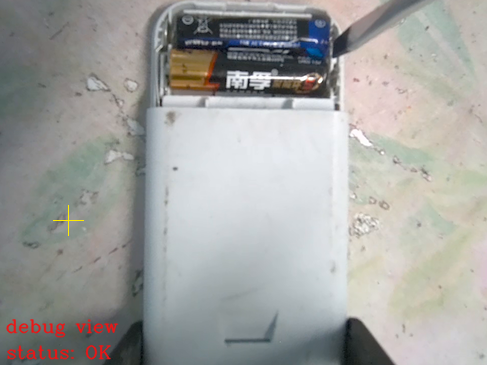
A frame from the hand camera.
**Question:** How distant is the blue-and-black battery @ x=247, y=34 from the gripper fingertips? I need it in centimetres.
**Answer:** 7.7 centimeters away.

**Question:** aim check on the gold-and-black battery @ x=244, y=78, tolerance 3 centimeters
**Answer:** No.

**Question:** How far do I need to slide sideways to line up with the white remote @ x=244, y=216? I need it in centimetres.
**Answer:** Roughly 0.1 centimeters right for the white remote @ x=244, y=216.

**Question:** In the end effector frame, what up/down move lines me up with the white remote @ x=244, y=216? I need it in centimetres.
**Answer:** 3.4 centimeters up in the wrist view.

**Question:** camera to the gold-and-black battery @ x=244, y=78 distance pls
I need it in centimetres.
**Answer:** Approximately 9.1 centimeters.

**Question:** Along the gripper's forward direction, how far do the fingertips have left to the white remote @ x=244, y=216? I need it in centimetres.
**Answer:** About 0.6 centimeters, forward only.

